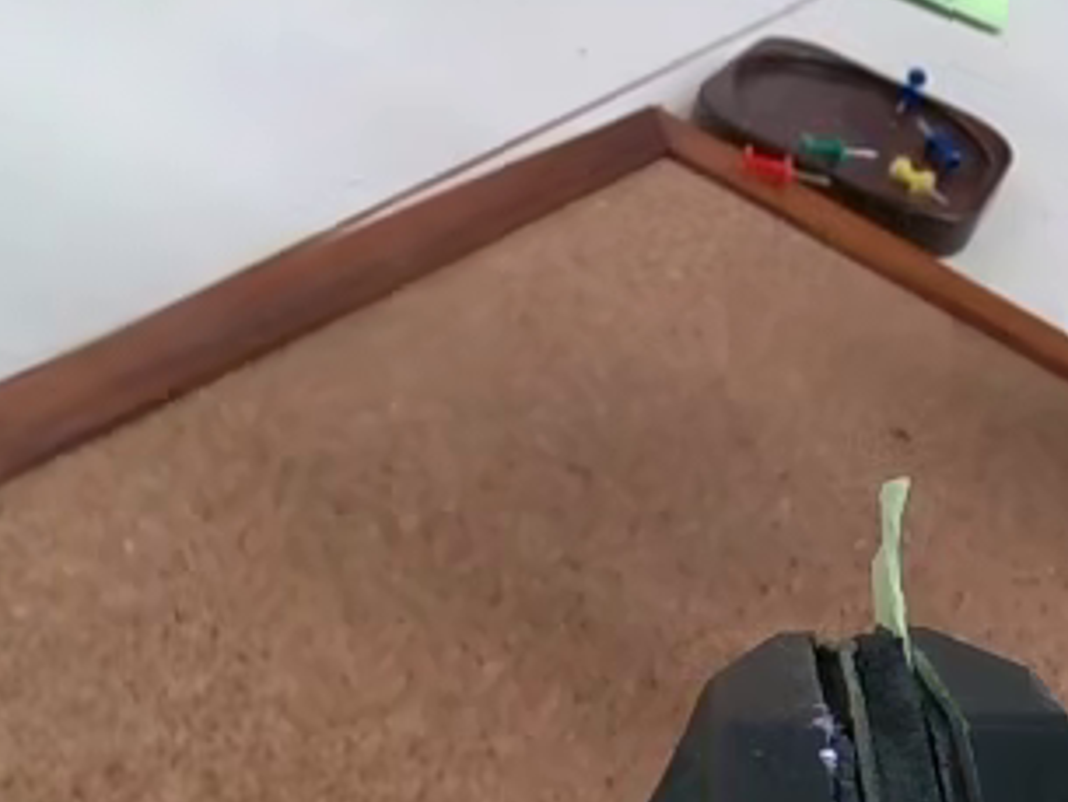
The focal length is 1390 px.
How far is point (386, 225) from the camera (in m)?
0.291
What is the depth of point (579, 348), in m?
0.283
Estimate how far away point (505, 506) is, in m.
0.239
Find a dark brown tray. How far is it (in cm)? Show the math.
Pixel: (856, 127)
Edges: (728, 61), (993, 197)
Apparent size = √((993 − 728)² + (197 − 61)²) = 298 px
True size ≈ 9.3 cm
Depth = focal length × true size / apparent size = 1390 × 9.3 / 298 = 43.4 cm
